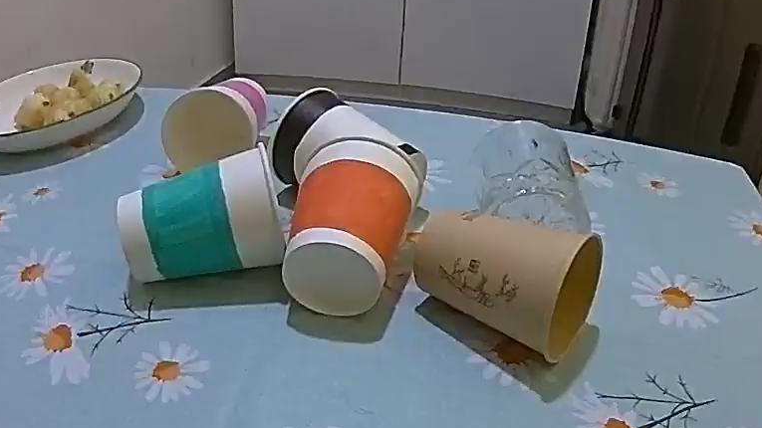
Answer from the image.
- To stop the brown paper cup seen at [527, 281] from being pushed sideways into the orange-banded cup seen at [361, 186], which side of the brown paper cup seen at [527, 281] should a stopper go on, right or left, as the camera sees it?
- left
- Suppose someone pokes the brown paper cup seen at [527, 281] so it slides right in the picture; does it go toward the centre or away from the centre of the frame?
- away from the centre
